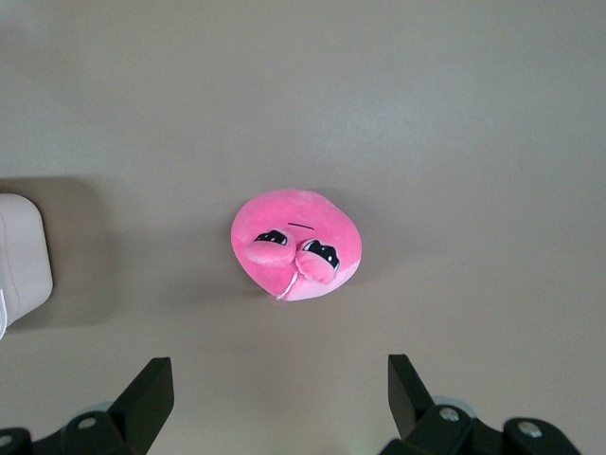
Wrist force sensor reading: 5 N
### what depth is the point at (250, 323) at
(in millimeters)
632 mm

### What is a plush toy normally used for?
Play or comfort.

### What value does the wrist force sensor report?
The wrist force sensor reports 5 N.

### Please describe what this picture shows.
A soft object with a cartoon face rests on a plain grey surface, with a partly visible white object at the left edge and two black gripper fingers at the bottom.

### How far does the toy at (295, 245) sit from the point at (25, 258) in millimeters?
428 mm

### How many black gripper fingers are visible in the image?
There are two black gripper fingers visible.

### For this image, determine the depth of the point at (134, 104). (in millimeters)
576 mm

